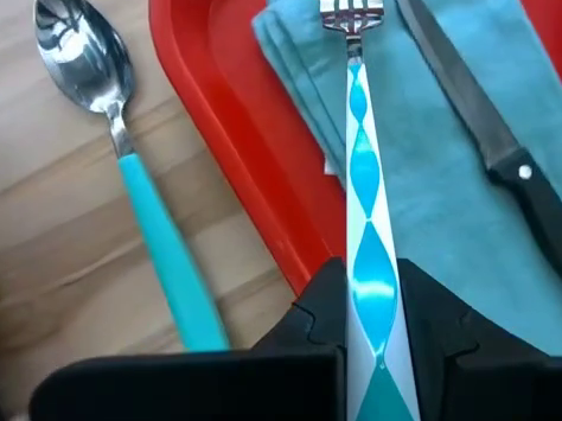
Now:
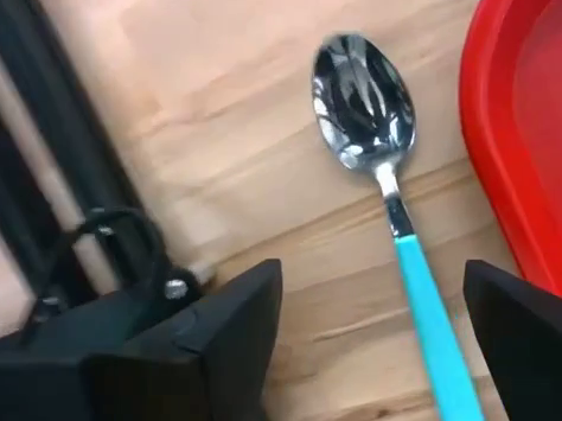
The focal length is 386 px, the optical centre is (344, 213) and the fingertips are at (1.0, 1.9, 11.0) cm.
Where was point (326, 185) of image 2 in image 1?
[63, 128]
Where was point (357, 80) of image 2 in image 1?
[77, 31]
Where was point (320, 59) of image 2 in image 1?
[39, 7]
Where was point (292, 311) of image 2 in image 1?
[31, 261]
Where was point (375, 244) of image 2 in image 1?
[109, 179]
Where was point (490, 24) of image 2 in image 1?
out of view
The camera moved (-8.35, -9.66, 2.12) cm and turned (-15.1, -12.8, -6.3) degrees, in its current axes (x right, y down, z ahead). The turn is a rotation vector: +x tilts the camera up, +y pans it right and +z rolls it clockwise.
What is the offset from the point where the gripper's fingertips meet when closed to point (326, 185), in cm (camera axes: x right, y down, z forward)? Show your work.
Match in image 1: (63, 128)
Lens distortion: small
Without the rotation = (63, 128) rotated by (15.1, 12.8, 6.3) degrees = (173, 4)
Disparity in y = 4 − 185 = -181 px
Pixels from centre = 4 − 213 = -209 px
Depth = (focal length × move down − pixels from centre × move ahead) ÷ disparity = (386 × (-9.66) − (-209) × 2.12) ÷ (-181) = (-3728.76 − (-443.08)) ÷ (-181) = -3285.68 ÷ (-181) = 18.2 cm
Right of the camera = (x − centre x) × depth ÷ focal length = (326 − 344) × 18.2 ÷ 386 = -0.8 cm
Down from the camera = (y − centre y) × depth ÷ focal length = (185 − 213) × 18.2 ÷ 386 = -1.3 cm
Offset = (right, down, depth) − fingertips = (-0.8, -1.3, 18.2) − (1.0, 1.9, 11.0) = (-1.8, -3.2, 7.2) cm
Is that point where the fingertips would close? no
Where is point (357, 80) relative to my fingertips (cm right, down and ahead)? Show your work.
Match in image 1: (77, 31)
Lens distortion: small
Without the rotation = (77, 31) rotated by (15.1, 12.8, 6.3) degrees = (182, -107)
Disparity in y = -107 − 80 = -187 px
Pixels from centre = -107 − 213 = -320 px
Depth = (focal length × move down − pixels from centre × move ahead) ÷ disparity = (386 × (-9.66) − (-320) × 2.12) ÷ (-187) = (-3728.76 − (-678.4)) ÷ (-187) = -3050.36 ÷ (-187) = 16.3 cm
Right of the camera = (x − centre x) × depth ÷ focal length = (357 − 344) × 16.3 ÷ 386 = 0.5 cm
Down from the camera = (y − centre y) × depth ÷ focal length = (80 − 213) × 16.3 ÷ 386 = -5.6 cm
Offset = (right, down, depth) − fingertips = (0.5, -5.6, 16.3) − (1.0, 1.9, 11.0) = (-0.5, -7.5, 5.3) cm
Is that point where the fingertips would close? no
